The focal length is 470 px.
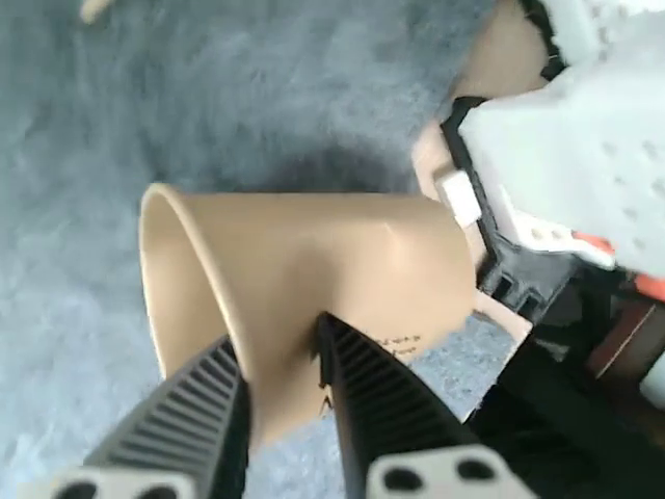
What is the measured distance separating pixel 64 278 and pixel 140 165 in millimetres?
47

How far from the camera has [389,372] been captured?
0.323ft

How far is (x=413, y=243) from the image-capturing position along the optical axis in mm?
143

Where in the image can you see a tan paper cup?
(313, 261)

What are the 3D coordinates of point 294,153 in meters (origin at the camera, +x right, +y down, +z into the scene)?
(-0.013, -0.035, 0.165)

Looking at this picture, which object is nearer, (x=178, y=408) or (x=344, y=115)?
(x=178, y=408)

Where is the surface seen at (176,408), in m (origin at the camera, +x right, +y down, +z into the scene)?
(-0.029, 0.030, 0.090)

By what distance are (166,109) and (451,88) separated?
0.327 ft

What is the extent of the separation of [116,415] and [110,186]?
0.278 feet

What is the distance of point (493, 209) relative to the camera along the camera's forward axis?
0.586ft

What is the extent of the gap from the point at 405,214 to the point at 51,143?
4.56 inches

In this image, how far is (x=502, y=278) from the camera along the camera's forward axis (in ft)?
0.633

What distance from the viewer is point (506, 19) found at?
0.551ft

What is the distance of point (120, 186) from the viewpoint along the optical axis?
0.158 meters

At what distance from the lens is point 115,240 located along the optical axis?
0.161 metres

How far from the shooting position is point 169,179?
0.159 meters
